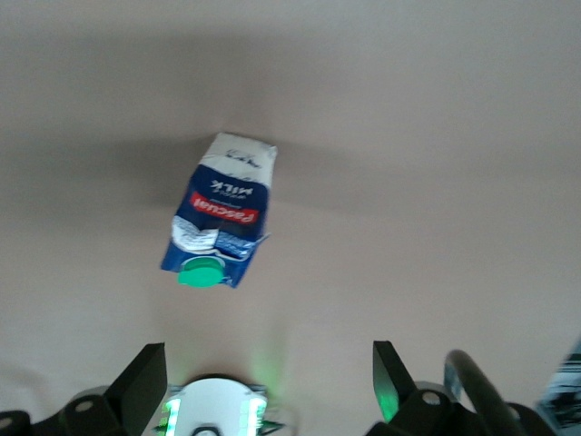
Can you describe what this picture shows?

A blue and white carton with a green cap lies on a plain pale surface, with parts of a robot gripper along the bottom edge.

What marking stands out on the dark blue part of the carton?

A red label with white lettering

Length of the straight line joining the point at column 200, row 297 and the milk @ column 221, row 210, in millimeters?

~313 millimetres

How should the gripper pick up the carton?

Grip it gently across its sides so the carton isn't crushed, and keep clear of the cap.

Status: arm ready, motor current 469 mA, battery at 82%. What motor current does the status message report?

469 mA

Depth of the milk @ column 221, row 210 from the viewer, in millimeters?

~294 millimetres

